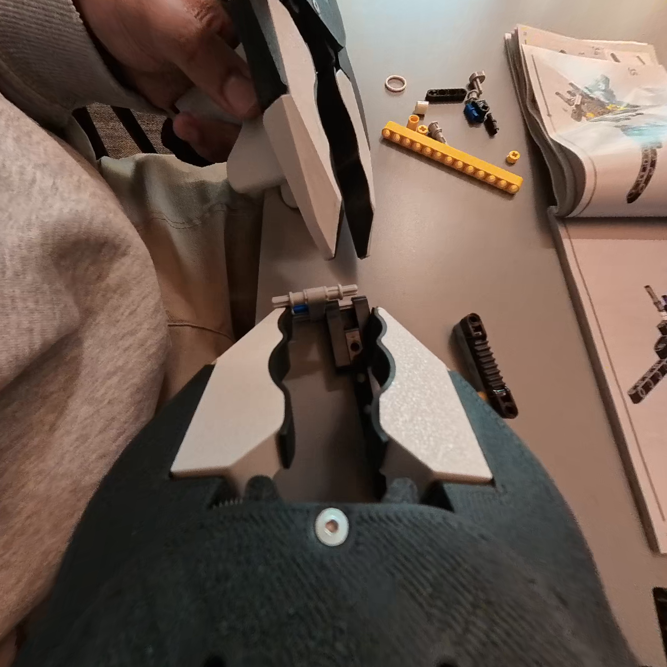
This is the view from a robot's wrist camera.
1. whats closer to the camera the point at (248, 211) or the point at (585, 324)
point at (585, 324)
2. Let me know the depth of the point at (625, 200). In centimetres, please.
16.8
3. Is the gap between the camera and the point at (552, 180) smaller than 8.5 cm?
No.
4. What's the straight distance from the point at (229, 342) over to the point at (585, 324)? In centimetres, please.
22.7
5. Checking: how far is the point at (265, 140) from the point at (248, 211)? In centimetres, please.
9.7
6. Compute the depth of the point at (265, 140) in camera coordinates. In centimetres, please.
13.2
